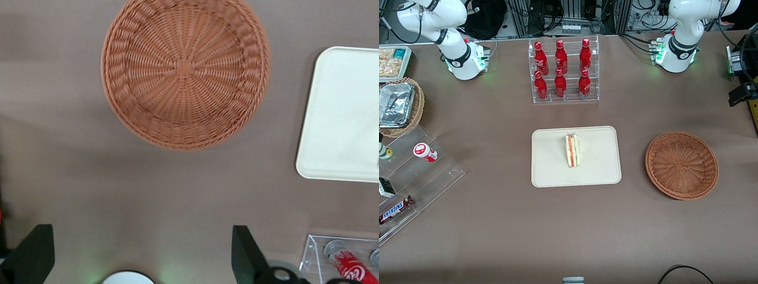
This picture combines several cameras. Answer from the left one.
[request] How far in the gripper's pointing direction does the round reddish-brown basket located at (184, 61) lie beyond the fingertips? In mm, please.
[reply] 424
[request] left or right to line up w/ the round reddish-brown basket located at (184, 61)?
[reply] right
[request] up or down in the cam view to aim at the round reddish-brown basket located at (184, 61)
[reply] up
